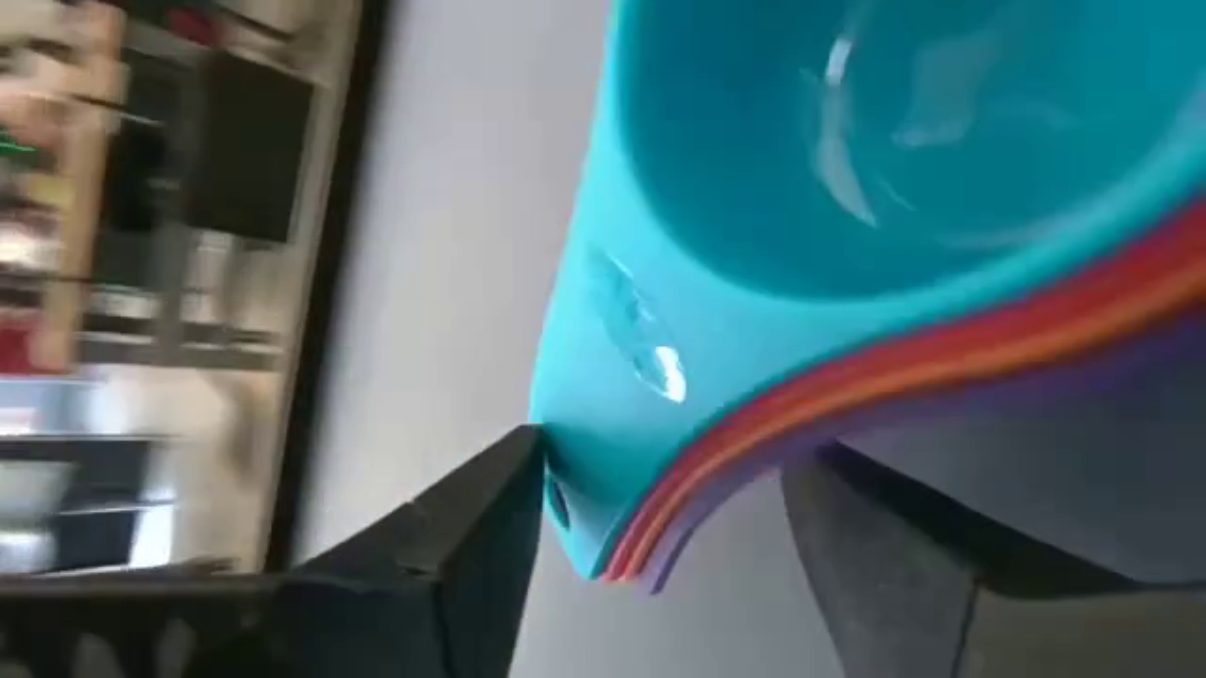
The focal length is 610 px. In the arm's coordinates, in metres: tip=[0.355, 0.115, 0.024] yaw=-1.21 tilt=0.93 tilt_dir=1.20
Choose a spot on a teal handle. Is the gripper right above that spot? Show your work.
Teal handle: pixel (566, 494)
Going straight down, the gripper lands at: (665, 451)
Error right in the picture ≈ -0.008 m
Error up in the picture ≈ -0.008 m
Picture right, in the arm's axes = (cos(yaw), sin(yaw)) = (cos(-1.21), sin(-1.21)) = (0.353, -0.936)
Picture up, in the arm's axes = (-sin(yaw), cos(yaw)) = (0.936, 0.353)
Move = error right × picture right + error up × picture up = -0.008 × (0.353, -0.936) + (-0.008) × (0.936, 0.353) = (-0.010, 0.005) m
Target = tip + move = (0.355, 0.115) + (-0.010, 0.005) = (0.345, 0.120) m
Length of the move = √((-0.010)² + 0.005²) = 0.011 m
Lined up (within 0.02 m)? 0.011 < 0.02, so yes
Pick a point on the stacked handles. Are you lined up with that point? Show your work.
Stacked handles: pixel (622, 537)
Going straight down, the gripper lands at: (665, 451)
Error right in the picture ≈ 0.003 m
Error up in the picture ≈ -0.014 m
Picture right, in the arm's axes = (cos(yaw), sin(yaw)) = (cos(-1.21), sin(-1.21)) = (0.353, -0.936)
Picture up, in the arm's axes = (-sin(yaw), cos(yaw)) = (0.936, 0.353)
Move = error right × picture right + error up × picture up = 0.003 × (0.353, -0.936) + (-0.014) × (0.936, 0.353) = (-0.012, -0.008) m
Target = tip + move = (0.355, 0.115) + (-0.012, -0.008) = (0.343, 0.107) m
Length of the move = √((-0.012)² + (-0.008)²) = 0.014 m
Lined up (within 0.02 m)? 0.014 < 0.02, so yes
